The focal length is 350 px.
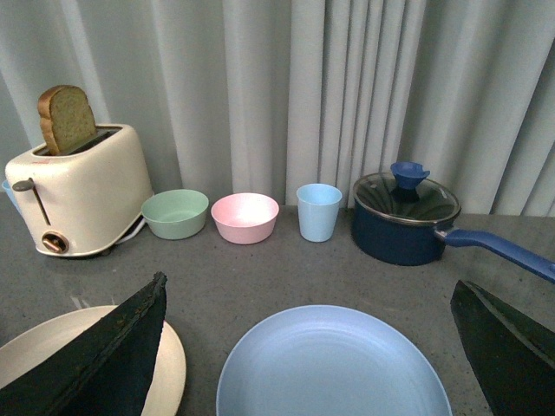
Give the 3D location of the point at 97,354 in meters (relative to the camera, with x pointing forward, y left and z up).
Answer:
(0.068, 0.036, -0.028)

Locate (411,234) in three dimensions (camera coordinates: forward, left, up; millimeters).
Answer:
(509, -197, -33)

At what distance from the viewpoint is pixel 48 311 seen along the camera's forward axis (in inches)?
17.91

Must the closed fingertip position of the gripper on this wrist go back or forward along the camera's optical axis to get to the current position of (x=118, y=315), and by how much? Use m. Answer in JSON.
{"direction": "back", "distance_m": 0.021}

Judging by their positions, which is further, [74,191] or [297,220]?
[297,220]

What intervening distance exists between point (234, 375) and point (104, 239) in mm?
318

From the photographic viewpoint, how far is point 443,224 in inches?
19.83

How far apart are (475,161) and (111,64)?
68.3cm

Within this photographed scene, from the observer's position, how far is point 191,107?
618 millimetres

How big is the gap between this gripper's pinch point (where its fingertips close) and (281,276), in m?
0.43

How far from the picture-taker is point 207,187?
0.72m

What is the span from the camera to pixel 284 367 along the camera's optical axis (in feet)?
1.24

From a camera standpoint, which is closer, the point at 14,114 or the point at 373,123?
the point at 373,123

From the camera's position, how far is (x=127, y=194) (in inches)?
23.31

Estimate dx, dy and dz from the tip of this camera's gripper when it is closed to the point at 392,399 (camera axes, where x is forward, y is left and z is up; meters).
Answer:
(0.248, -0.109, -0.169)

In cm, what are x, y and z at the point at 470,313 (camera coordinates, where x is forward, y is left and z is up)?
(9.1, -5.1, -2.7)

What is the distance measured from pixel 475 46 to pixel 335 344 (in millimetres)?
492

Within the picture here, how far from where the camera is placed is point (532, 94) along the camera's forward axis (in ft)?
1.79

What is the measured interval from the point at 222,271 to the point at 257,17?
0.40 metres

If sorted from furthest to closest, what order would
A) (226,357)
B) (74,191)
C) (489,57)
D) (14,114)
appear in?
(14,114), (489,57), (74,191), (226,357)

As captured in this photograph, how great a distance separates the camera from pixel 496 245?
440 mm

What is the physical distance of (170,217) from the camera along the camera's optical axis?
2.140ft

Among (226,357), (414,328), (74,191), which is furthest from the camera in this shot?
(74,191)

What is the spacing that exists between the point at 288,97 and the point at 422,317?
1.393 feet

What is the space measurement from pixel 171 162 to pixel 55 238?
27.1cm

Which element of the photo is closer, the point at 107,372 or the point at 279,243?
the point at 107,372

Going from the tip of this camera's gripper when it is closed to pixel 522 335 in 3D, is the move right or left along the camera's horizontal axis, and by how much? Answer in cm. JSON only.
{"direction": "right", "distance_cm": 4.5}
